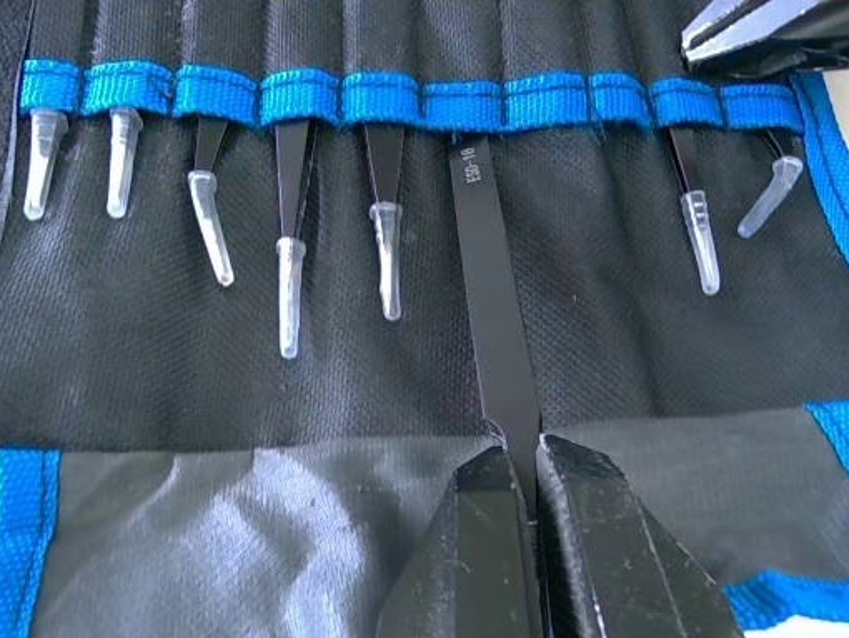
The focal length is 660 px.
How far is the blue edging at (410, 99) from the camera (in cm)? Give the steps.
Actual size ≈ 17.8 cm
Edges: (22, 90), (798, 108)
Size in the image = √((798 − 22)² + (108 − 90)²) = 776 px
Distance = focal length × actual size / size in the image = 660 × 17.8 / 776 = 15.1 cm
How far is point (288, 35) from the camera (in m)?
0.14
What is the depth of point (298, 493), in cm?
11.7
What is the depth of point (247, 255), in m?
0.14
